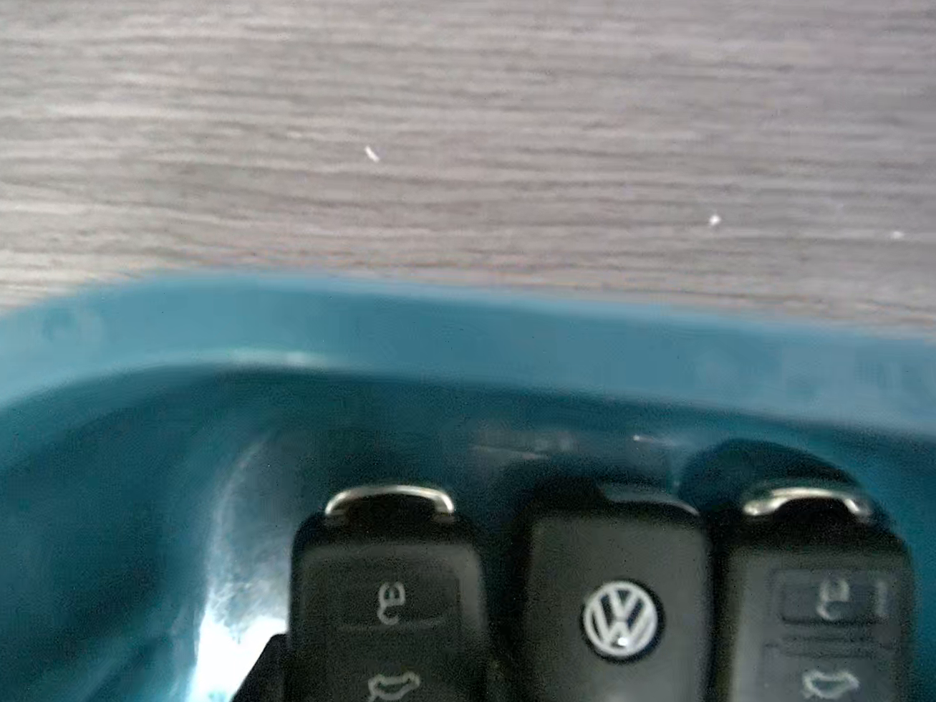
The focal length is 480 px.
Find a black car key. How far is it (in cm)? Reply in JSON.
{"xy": [388, 598], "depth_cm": 7.7}
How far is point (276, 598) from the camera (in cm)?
10.2
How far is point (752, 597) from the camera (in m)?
0.082
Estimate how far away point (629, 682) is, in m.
0.082
